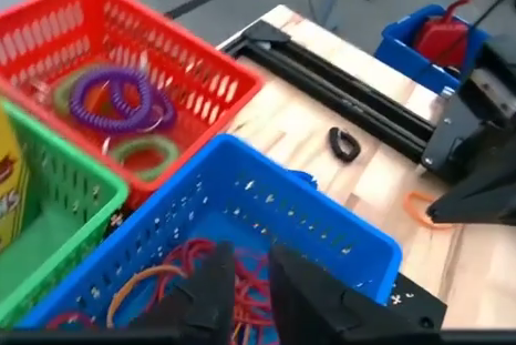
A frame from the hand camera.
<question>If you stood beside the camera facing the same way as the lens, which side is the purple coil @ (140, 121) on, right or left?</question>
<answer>Left.</answer>
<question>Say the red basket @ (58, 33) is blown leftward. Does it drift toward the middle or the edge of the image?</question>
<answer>The edge.</answer>
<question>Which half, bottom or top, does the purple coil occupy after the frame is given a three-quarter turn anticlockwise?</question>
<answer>Top.</answer>
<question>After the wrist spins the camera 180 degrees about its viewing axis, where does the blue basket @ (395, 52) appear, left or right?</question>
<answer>Left.</answer>
